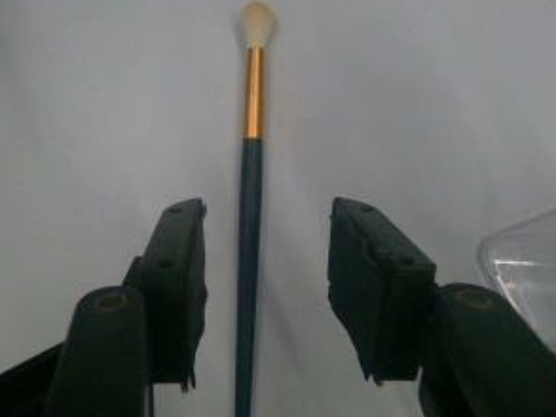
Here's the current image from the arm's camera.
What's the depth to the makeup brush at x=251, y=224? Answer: The camera sees the makeup brush at x=251, y=224 at a depth of 6.0 in.
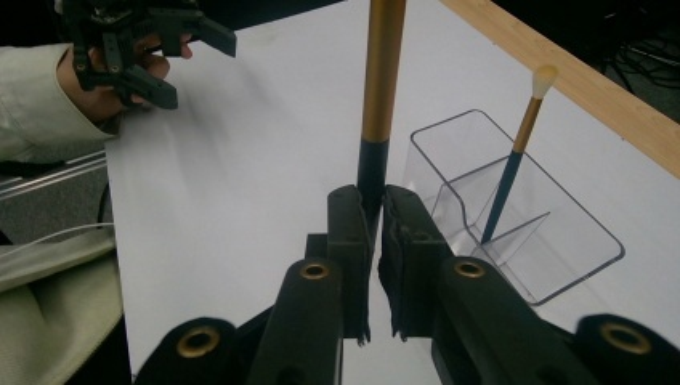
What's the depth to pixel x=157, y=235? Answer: The camera sees pixel x=157, y=235 at a depth of 12.5 in.
